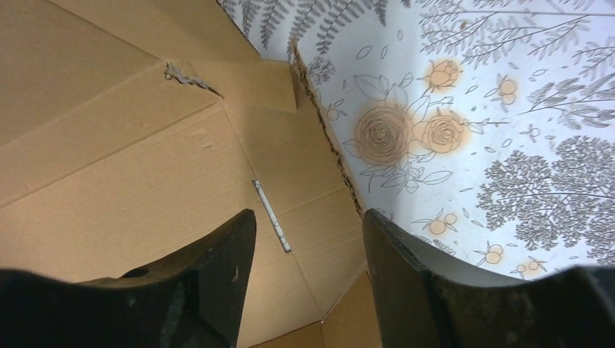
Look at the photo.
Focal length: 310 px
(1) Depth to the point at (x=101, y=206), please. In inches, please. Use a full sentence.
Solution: The camera sees the point at (x=101, y=206) at a depth of 9.2 inches.
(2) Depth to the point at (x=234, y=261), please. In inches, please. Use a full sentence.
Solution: The camera sees the point at (x=234, y=261) at a depth of 4.4 inches.
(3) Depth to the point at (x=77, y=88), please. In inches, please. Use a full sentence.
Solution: The camera sees the point at (x=77, y=88) at a depth of 8.6 inches.
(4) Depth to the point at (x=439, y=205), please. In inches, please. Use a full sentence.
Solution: The camera sees the point at (x=439, y=205) at a depth of 8.8 inches.
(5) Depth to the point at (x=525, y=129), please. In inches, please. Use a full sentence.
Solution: The camera sees the point at (x=525, y=129) at a depth of 8.4 inches.
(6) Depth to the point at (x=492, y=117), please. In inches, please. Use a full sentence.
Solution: The camera sees the point at (x=492, y=117) at a depth of 8.4 inches.
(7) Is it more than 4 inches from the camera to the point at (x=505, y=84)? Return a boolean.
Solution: true
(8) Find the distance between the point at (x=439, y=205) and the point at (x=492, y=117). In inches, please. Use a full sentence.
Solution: As the crow flies, the point at (x=439, y=205) to the point at (x=492, y=117) is 2.8 inches.
